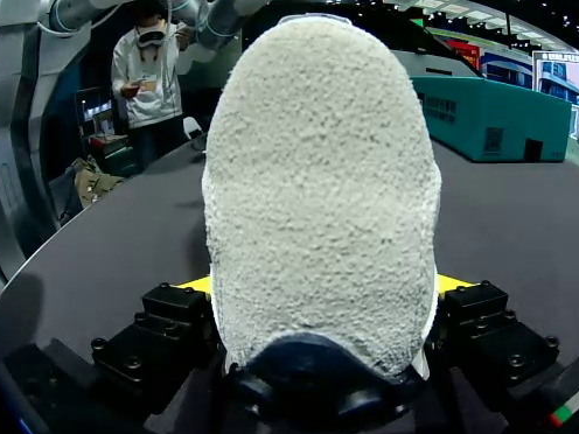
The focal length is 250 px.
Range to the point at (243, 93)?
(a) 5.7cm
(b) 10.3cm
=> a
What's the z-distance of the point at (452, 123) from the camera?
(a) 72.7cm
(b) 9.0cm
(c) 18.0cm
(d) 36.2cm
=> d
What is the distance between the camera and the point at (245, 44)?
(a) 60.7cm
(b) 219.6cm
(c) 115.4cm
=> b
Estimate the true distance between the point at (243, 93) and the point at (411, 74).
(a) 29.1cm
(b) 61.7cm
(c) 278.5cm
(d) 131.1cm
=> c
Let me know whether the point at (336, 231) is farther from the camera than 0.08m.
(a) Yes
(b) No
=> b
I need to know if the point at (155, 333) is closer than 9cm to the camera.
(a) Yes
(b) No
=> a
